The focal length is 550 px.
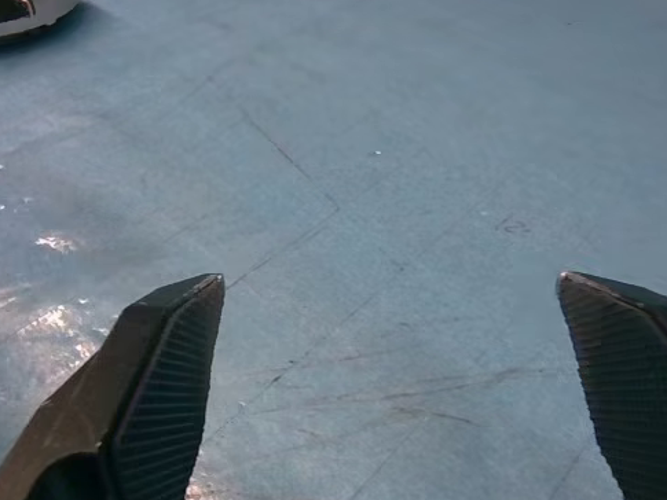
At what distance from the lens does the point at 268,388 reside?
154mm

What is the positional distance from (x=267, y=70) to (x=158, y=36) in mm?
72

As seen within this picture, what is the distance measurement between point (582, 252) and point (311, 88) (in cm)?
14.5

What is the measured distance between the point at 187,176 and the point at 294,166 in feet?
0.142

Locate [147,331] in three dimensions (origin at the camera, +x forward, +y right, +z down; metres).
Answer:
(0.076, -0.026, 0.011)

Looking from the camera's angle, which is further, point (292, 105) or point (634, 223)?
point (292, 105)

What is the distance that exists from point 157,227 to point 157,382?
0.443ft

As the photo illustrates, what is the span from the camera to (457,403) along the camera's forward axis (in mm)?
152

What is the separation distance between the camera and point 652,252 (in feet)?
0.631

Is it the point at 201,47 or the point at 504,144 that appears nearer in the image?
the point at 504,144

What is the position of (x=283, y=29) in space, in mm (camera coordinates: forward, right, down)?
(302, -28, -124)

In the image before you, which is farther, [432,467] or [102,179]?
[102,179]

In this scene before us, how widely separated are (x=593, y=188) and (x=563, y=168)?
1.5 centimetres

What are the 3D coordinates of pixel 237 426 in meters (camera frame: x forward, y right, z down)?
(0.147, -0.026, 0.047)

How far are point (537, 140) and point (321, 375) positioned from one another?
149 mm

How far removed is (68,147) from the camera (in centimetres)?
22.8

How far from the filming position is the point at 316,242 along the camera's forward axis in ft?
0.633

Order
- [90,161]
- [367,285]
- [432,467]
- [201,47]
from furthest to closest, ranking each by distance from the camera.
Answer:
[201,47], [90,161], [367,285], [432,467]

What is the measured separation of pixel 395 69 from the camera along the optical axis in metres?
0.276

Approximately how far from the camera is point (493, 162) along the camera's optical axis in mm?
226

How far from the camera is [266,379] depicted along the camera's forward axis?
156 mm

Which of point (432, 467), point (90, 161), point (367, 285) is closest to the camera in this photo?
point (432, 467)

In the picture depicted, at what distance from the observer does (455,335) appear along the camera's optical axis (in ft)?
0.547
